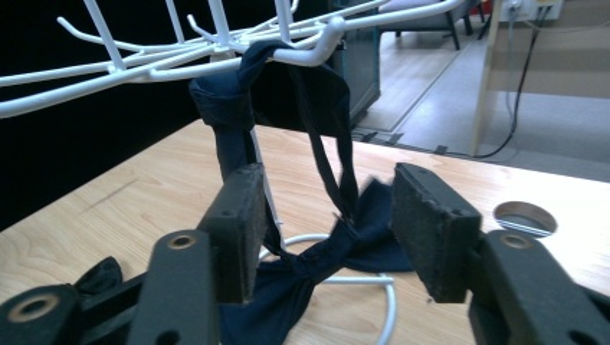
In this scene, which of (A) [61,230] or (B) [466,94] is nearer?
(A) [61,230]

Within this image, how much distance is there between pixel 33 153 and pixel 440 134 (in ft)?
5.456

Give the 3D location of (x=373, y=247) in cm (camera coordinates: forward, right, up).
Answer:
(27.1, 6.0, -6.6)

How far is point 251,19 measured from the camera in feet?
4.123

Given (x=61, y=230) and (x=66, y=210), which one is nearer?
(x=61, y=230)

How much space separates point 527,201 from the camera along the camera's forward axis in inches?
12.05

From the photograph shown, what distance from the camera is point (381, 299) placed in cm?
24.5

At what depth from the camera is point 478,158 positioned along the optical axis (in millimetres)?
1425

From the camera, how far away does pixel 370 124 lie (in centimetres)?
186.0

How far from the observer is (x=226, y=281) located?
74mm

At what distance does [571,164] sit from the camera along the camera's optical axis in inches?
50.67

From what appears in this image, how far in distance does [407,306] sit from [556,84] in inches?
50.31

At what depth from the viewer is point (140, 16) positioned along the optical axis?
1.055m

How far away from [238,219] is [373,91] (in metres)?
1.998

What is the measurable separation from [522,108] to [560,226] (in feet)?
5.862

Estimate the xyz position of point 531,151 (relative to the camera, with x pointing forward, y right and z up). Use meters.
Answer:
(1.397, 1.023, 0.092)

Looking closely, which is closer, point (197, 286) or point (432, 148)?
point (197, 286)
